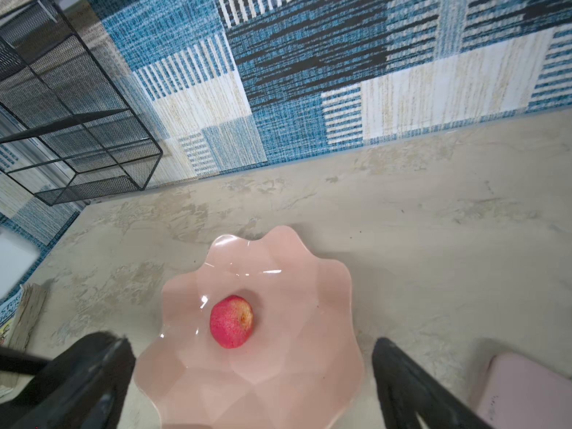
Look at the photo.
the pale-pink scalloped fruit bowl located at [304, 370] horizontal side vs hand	Right.
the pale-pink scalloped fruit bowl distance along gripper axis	10.2 cm.
